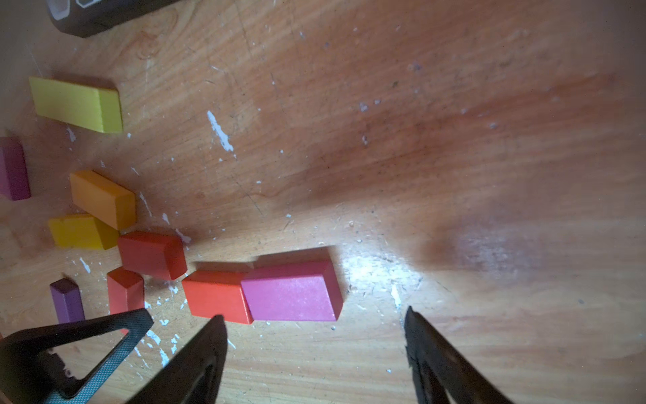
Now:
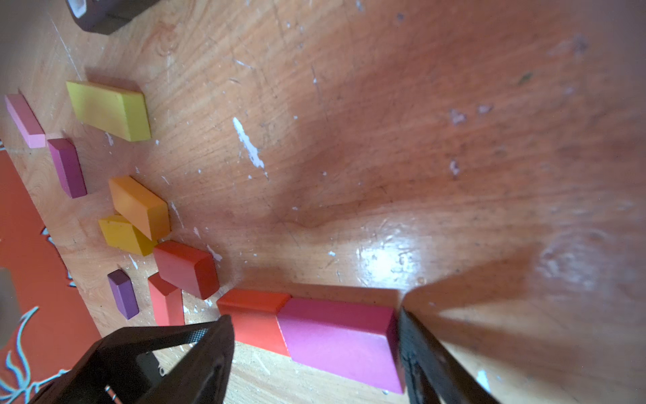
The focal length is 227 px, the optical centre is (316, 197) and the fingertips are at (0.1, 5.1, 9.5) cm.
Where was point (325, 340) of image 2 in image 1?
[281, 293]
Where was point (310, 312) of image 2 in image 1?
[268, 272]
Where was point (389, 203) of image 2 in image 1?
[327, 169]
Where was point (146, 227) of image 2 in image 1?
[112, 216]
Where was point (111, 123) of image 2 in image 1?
[80, 116]
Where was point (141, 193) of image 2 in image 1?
[107, 184]
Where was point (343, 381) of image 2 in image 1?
[300, 330]
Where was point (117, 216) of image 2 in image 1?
[73, 214]
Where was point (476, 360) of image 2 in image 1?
[389, 276]
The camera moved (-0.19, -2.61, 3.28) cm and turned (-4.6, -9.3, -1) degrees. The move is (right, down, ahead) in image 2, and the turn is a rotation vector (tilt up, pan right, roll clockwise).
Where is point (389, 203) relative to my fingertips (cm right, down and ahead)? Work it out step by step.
Match in image 1: (327, 169)
Lens distortion: small
With the camera's turn undone = (327, 169) rotated by (4.6, 9.3, 1) degrees = (366, 150)
Disparity in y = 150 − 203 = -53 px
Pixels from centre = 150 − 197 = -47 px
Depth = (focal length × move down − pixels from centre × move ahead) / disparity = (227 × (-2.61) − (-47) × 3.28) / (-53) = (-592.47 − (-154.16)) / (-53) = -438.31 / (-53) = 8.3 cm
Right of the camera = (x − centre x) × depth / focal length = (389 − 316) × 8.3 / 227 = 2.7 cm
Down from the camera = (y − centre y) × depth / focal length = (203 − 197) × 8.3 / 227 = 0.2 cm
Offset = (right, down, depth) − fingertips = (2.7, 0.2, 8.3) − (0.1, 5.1, 9.5) = (2.6, -4.9, -1.2) cm
Would closing now pinch that exact spot? no
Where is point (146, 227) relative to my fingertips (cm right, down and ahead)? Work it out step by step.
Match in image 1: (112, 216)
Lens distortion: small
With the camera's turn undone = (112, 216) rotated by (4.6, 9.3, 1) degrees = (171, 194)
Disparity in y = 194 − 227 = -33 px
Pixels from centre = 194 − 197 = -3 px
Depth = (focal length × move down − pixels from centre × move ahead) / disparity = (227 × (-2.61) − (-3) × 3.28) / (-33) = (-592.47 − (-9.84)) / (-33) = -582.63 / (-33) = 17.7 cm
Right of the camera ≈ -13.4 cm
Down from the camera ≈ 2.1 cm
Offset = (right, down, depth) − fingertips = (-13.4, 2.1, 17.7) − (0.1, 5.1, 9.5) = (-13.5, -3.0, 8.2) cm
Would closing now pinch that exact spot? no
